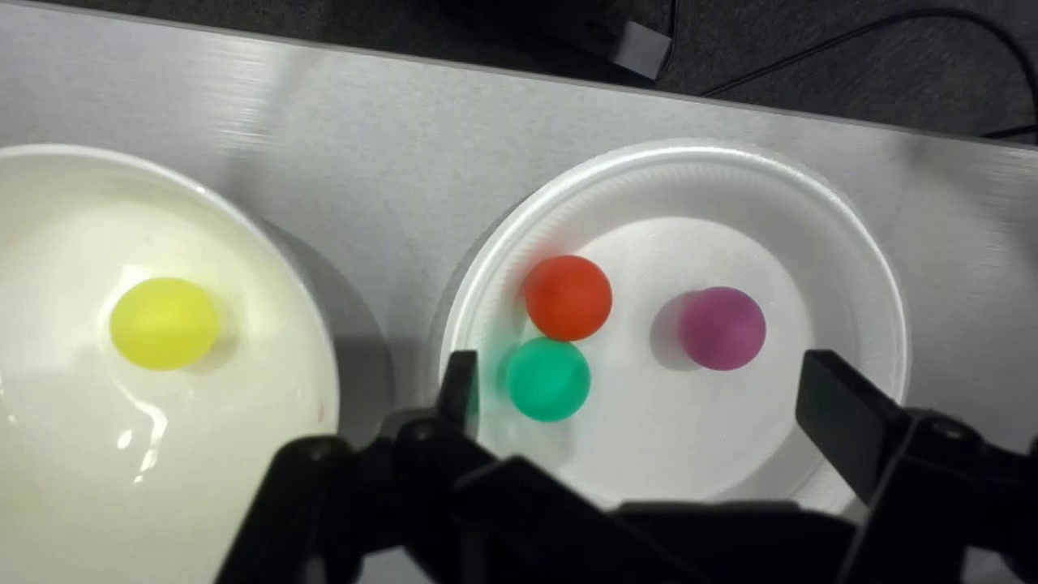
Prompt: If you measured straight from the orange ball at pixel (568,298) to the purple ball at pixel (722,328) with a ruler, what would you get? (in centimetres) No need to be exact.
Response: 7

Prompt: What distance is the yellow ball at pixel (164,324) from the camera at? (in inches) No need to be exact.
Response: 10

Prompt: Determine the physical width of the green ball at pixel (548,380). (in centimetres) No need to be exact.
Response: 4

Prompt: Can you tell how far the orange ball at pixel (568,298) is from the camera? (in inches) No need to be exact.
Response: 11

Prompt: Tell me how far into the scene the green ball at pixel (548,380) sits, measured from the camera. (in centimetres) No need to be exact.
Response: 28

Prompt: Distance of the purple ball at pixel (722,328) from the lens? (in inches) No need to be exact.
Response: 11

